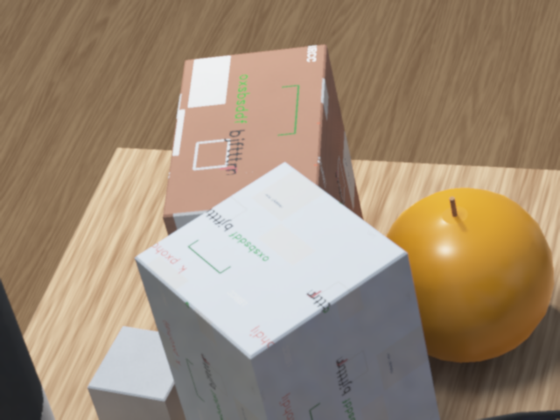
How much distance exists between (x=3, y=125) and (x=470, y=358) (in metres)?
1.397

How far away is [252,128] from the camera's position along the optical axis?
2.696 ft

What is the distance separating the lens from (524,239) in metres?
0.889

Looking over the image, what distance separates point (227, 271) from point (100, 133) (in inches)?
58.80

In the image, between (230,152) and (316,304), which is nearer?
(316,304)

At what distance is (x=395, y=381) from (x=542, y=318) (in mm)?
193

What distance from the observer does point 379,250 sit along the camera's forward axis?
70.3 cm

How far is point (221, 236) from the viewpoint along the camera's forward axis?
724 mm

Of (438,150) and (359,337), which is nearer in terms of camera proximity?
(359,337)

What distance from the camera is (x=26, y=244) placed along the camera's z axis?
2074 mm

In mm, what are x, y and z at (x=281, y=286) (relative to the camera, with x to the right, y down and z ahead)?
(0, 27, 699)

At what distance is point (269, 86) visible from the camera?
0.840 meters

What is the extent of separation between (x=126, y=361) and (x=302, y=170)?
16.4cm

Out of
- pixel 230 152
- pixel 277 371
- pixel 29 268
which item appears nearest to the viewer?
pixel 277 371

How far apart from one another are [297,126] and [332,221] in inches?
4.19

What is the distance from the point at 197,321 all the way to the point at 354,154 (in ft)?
4.555

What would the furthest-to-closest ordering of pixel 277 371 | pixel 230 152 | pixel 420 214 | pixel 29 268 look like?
pixel 29 268, pixel 420 214, pixel 230 152, pixel 277 371

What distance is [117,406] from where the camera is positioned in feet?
2.974

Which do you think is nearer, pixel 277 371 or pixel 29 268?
pixel 277 371

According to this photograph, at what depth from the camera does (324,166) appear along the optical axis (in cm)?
81.1

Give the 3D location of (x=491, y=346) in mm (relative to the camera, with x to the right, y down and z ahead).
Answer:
(94, 61, 893)

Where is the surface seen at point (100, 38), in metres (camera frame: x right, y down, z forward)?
(-0.209, -0.199, 2.320)

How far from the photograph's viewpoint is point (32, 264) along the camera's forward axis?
6.722 ft
